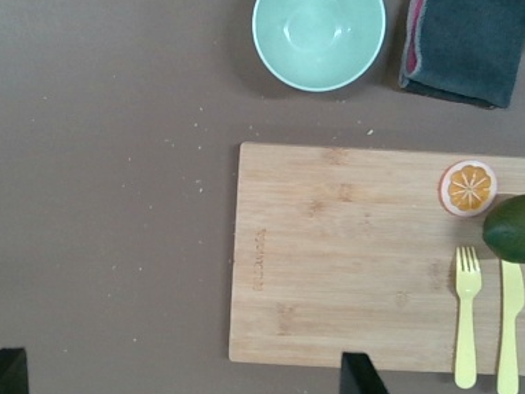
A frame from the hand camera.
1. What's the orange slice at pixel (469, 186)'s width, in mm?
56 mm.
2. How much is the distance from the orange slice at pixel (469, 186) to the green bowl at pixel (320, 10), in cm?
23.0 cm.
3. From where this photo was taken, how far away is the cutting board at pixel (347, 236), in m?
0.547 m.
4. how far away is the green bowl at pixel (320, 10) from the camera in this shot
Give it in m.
0.506 m.
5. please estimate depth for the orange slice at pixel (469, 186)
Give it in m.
0.531 m.
